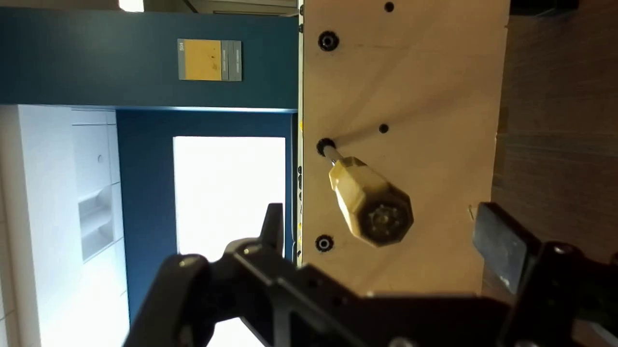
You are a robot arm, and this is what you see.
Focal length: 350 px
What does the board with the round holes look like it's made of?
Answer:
It looks like it's made of wood, such as plywood.
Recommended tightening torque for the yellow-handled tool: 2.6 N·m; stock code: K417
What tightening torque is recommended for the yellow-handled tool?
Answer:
2.6 N·m
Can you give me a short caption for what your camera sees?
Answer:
Yellow-handled screwdriver standing in a perforated board
Camera-to-point (229, 205) range?
Answer:
Maybe 4.23 m.
How far apart are the handle near (364, 195) and point (60, 247) in real space, point to point?
Answer:
The distance is about 3.55 m.
What is the distance between the camera and the handle near (364, 195)?
Answer:
It's 0.19 m away.
how about point (60, 247), is it farther than 1 m from the camera
(Y/N)
Answer:
Y.
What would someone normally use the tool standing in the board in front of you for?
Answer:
Turning screws
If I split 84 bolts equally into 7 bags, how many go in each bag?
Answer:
Each bag gets 12 bolts.
